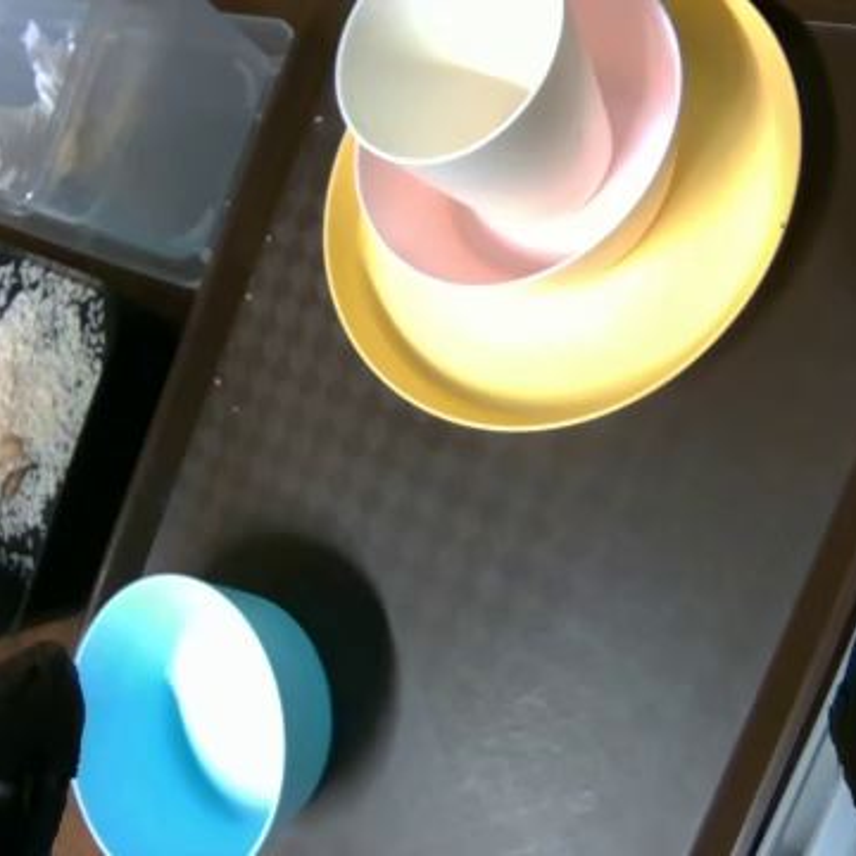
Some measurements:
Question: The dark brown tray seen at [607, 569]: left or right of the hand?
Answer: Right, I think.

Question: What's the depth to the white cup seen at [464, 74]?
Answer: Roughly 0.230 metres.

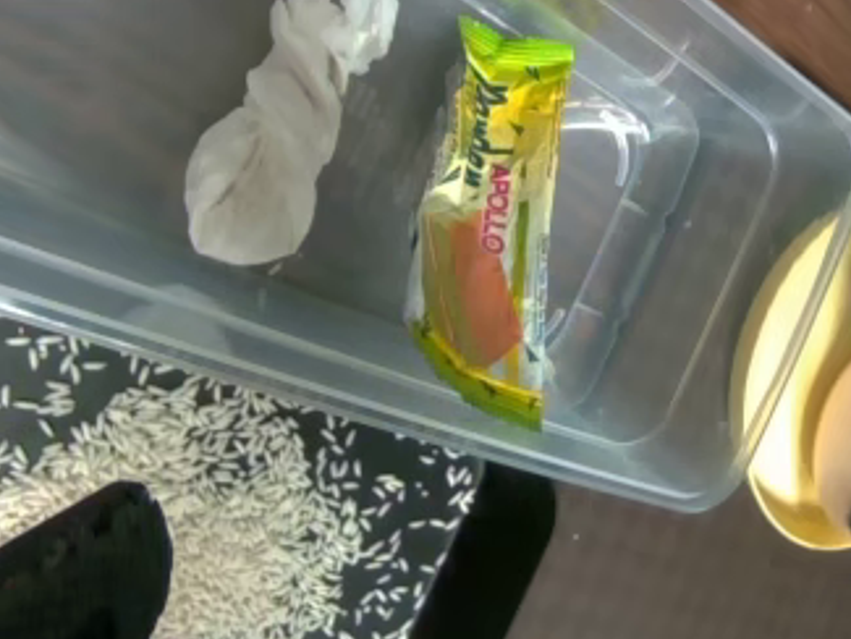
Question: The green-and-yellow wrapper seen at [485, 210]: left or right of the hand?
Answer: Left, I think.

Question: What's the depth to the white tissue seen at [265, 147]?
Answer: Roughly 0.247 metres.

